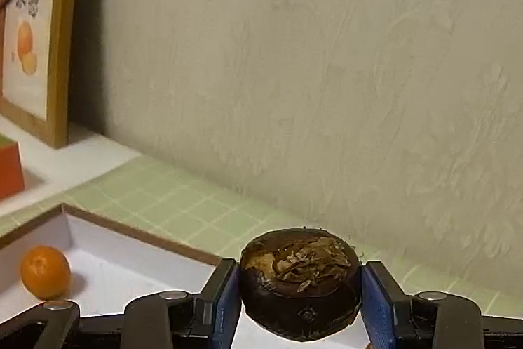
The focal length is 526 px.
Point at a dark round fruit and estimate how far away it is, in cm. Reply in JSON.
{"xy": [300, 292], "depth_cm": 13.4}
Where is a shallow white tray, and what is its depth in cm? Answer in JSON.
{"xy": [135, 266], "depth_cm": 42.9}
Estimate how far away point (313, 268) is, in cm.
13.7
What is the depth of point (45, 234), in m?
0.430
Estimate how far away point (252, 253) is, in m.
0.143
